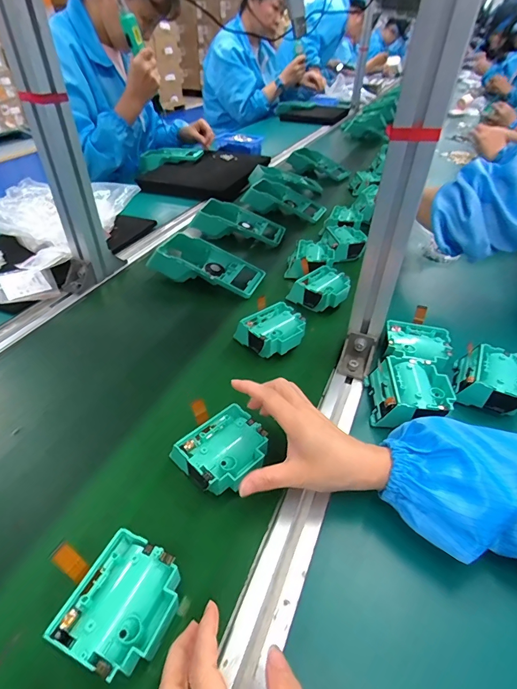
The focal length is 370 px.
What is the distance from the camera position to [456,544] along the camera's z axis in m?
0.278

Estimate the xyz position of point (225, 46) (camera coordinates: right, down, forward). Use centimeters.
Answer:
(-15.4, -136.8, 171.8)

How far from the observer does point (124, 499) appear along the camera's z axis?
1.112 ft

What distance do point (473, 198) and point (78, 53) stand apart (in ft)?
3.264

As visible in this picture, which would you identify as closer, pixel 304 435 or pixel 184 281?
pixel 304 435

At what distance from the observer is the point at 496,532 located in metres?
0.266

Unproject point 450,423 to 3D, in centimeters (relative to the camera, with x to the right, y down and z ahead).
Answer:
(17.2, 7.1, 33.4)

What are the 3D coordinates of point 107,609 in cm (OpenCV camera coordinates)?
(-9.9, 17.3, 24.4)

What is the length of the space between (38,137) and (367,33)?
97.82 inches

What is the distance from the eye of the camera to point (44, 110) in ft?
1.537

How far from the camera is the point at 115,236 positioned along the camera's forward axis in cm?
74.3

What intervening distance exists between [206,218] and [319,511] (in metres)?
0.604

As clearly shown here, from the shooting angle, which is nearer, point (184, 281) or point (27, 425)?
point (184, 281)

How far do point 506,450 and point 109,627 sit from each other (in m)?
0.319

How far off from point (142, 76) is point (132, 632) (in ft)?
3.591

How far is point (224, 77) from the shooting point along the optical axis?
5.838 feet

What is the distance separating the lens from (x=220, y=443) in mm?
342

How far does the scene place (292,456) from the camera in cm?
31.1

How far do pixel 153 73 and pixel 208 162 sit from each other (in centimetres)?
24.7

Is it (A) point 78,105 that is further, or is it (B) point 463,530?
(A) point 78,105

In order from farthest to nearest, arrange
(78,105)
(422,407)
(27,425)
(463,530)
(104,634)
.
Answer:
(78,105) → (27,425) → (422,407) → (463,530) → (104,634)

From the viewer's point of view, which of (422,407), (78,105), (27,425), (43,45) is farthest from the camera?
(78,105)

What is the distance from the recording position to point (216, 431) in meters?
0.355
